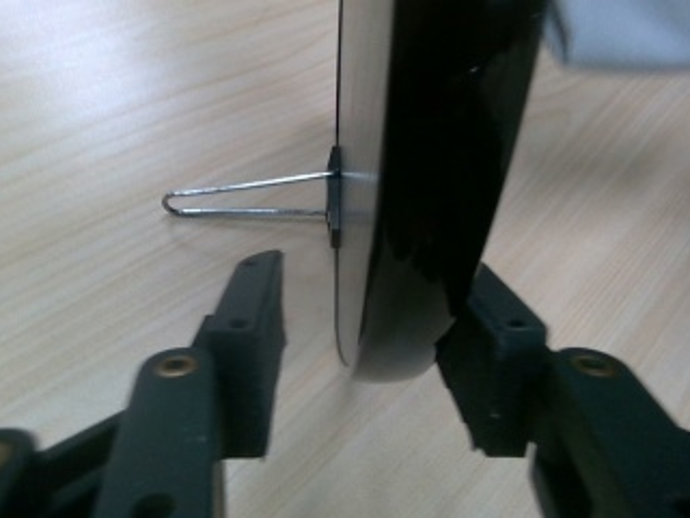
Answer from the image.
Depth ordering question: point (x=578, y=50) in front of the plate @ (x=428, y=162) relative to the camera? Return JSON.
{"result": false}

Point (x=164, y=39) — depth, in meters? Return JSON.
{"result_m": 0.257}

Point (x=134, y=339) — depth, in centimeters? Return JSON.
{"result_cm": 16.3}

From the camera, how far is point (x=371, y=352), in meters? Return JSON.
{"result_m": 0.082}

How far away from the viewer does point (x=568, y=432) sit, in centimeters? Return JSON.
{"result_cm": 6.5}

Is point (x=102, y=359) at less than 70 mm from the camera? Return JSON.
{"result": false}

